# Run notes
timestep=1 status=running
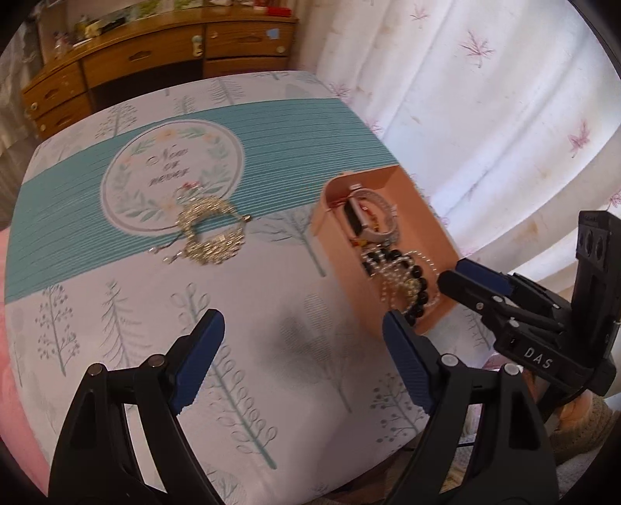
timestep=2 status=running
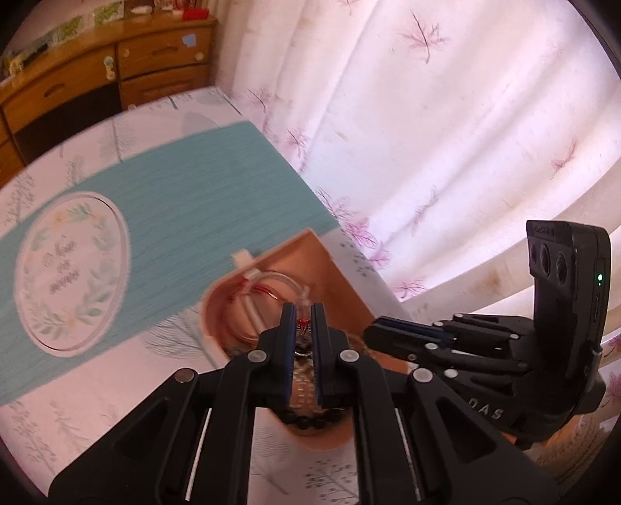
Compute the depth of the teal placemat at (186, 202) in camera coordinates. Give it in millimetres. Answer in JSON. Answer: {"result_mm": 252}
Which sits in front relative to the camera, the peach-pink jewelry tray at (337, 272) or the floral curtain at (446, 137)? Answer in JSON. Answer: {"result": "peach-pink jewelry tray"}
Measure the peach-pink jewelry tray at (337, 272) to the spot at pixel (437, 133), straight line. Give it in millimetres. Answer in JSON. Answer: {"result_mm": 241}
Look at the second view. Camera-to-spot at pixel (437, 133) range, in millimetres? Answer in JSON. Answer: {"result_mm": 268}
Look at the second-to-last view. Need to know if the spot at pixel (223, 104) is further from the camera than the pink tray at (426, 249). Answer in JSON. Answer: {"result": true}
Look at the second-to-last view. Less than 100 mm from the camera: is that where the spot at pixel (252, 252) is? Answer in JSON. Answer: {"result": false}
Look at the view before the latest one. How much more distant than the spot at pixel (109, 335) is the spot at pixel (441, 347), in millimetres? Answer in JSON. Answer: {"result_mm": 66}
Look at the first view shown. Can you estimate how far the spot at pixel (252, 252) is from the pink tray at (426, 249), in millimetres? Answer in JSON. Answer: {"result_mm": 209}
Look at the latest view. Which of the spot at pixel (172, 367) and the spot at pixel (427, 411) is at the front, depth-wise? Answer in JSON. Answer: {"result": "spot at pixel (427, 411)"}
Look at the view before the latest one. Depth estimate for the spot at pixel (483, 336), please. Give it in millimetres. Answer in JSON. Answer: {"result_mm": 243}
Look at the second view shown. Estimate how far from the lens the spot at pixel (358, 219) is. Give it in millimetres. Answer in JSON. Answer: {"result_mm": 480}
